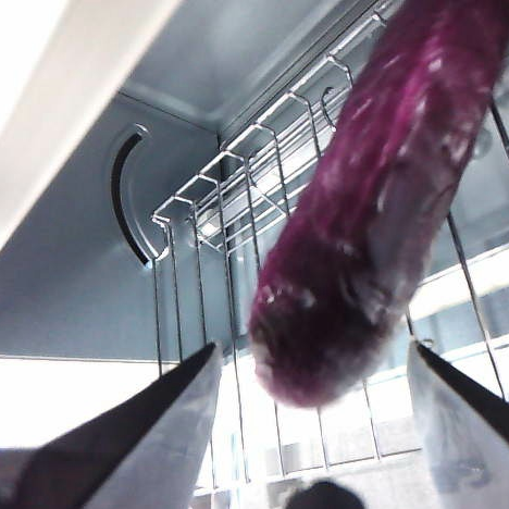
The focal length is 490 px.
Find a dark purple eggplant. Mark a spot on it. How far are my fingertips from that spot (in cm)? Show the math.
Where the fingertips would meet: pixel (318, 354), depth ≈ 13.4 cm
Dark purple eggplant: pixel (345, 267), depth ≈ 12.7 cm
Ahead = object depth − fingertip depth = 12.7 − 13.4 = -0.7 cm
Right of the fingertips ≈ 0.7 cm
Down from the fingertips ≈ -2.4 cm
Straight-line distance = √(ahead² + right² + down²) = √((-0.7)² + 0.7² + (-2.4)²) = 2.6 cm
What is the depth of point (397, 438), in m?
0.24
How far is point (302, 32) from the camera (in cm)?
28.2
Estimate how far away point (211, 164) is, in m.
0.31
